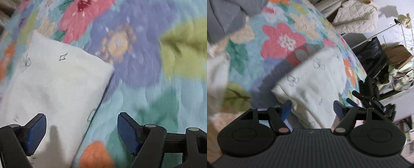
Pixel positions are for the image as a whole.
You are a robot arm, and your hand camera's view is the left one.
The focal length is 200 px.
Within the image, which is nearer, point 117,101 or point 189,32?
point 189,32

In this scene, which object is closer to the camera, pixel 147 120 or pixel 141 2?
pixel 147 120

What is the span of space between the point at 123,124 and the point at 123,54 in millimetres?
105

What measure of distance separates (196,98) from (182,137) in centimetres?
5.5

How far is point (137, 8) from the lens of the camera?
0.227m

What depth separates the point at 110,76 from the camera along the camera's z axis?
0.677 feet

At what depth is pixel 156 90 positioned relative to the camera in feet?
0.546

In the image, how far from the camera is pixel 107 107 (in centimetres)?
19.7

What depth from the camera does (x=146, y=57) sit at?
0.189 m

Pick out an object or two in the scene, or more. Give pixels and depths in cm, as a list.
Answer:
- floral quilt [176, 37]: 17.1 cm

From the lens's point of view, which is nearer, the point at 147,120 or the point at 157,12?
the point at 147,120

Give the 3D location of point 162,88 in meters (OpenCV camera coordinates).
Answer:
(0.050, 0.004, 0.163)

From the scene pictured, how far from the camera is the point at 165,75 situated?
0.166m

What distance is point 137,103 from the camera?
0.175 meters

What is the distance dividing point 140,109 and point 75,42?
17.2 centimetres

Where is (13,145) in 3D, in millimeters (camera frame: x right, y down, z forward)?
(-37, 27, 75)

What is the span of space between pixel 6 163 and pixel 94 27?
244 millimetres

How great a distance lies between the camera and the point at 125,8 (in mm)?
243
